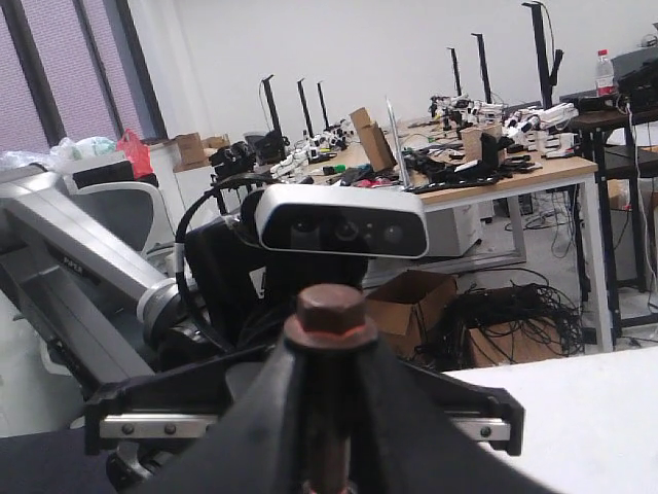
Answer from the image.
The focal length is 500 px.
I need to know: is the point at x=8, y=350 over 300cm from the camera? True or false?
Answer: false
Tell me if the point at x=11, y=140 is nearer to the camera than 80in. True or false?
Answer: false
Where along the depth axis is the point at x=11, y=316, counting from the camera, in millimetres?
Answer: about 2013mm
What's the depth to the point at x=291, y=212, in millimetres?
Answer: about 210mm
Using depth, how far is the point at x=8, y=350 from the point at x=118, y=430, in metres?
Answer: about 2.185m
